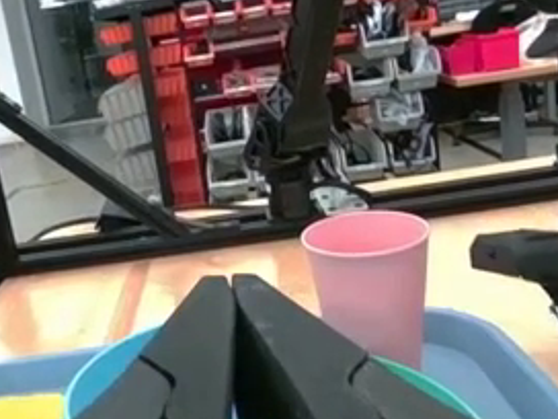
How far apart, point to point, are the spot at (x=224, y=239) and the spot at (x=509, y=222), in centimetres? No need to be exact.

31 cm

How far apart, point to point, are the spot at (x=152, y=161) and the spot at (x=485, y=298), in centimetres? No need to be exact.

227 cm

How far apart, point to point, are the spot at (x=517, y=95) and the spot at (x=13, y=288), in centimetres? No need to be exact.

230 cm

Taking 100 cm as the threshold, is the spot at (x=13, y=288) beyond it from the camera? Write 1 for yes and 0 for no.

0

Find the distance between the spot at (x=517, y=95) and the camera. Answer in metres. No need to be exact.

2.64 m

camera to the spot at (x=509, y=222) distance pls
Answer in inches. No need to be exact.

30 in

